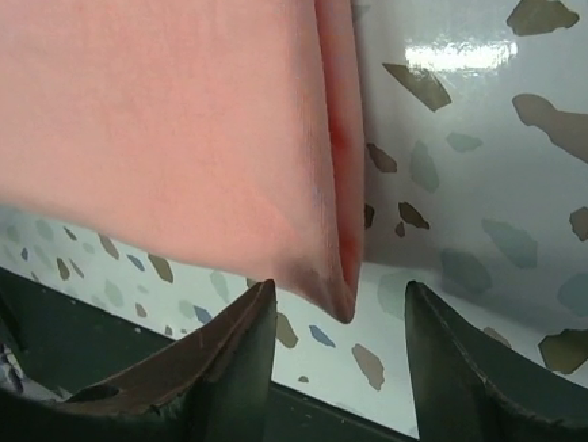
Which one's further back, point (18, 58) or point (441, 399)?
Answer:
point (18, 58)
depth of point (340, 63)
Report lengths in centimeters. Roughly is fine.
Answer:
12 cm
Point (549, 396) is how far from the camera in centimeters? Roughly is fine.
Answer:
7 cm
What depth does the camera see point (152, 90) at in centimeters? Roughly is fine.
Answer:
15 cm
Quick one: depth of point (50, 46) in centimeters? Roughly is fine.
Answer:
18 cm
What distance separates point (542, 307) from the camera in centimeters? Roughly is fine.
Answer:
13 cm
